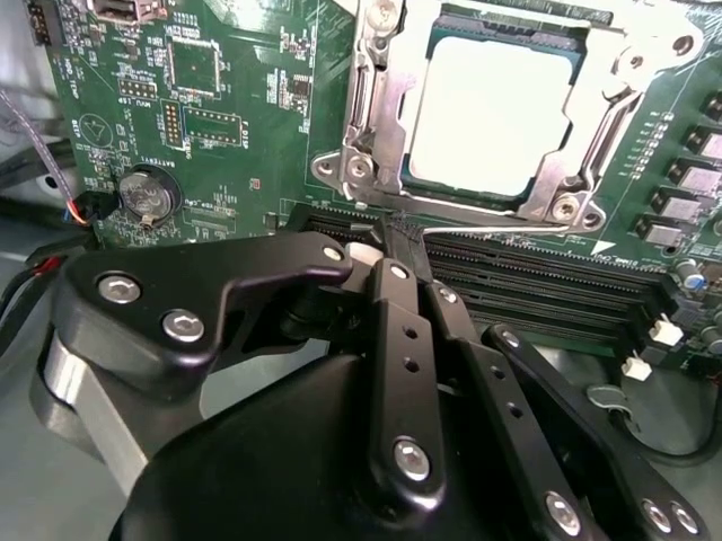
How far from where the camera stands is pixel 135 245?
0.191 m

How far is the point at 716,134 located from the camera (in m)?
0.126

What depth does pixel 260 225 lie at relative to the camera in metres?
0.175

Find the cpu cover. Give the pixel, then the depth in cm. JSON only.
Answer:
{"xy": [377, 106], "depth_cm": 13.5}

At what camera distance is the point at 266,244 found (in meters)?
0.106

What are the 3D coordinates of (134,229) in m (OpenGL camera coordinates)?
(-0.094, 0.016, -0.185)

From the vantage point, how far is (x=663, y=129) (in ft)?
0.437

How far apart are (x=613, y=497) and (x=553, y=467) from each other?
0.018 metres

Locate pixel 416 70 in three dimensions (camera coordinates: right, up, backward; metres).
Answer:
(0.016, 0.056, -0.127)

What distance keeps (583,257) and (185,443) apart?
15.1cm

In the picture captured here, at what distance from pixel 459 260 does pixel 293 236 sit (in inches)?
3.04

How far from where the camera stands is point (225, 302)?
0.274 ft

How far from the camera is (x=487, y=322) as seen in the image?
18.7cm

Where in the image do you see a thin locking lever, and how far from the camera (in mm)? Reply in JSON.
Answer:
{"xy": [508, 230], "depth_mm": 156}

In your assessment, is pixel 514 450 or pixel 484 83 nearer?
pixel 514 450

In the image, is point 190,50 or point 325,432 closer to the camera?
point 325,432

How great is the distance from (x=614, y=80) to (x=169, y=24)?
0.431ft

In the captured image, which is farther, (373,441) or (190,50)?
(190,50)

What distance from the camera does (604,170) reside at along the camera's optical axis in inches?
5.43
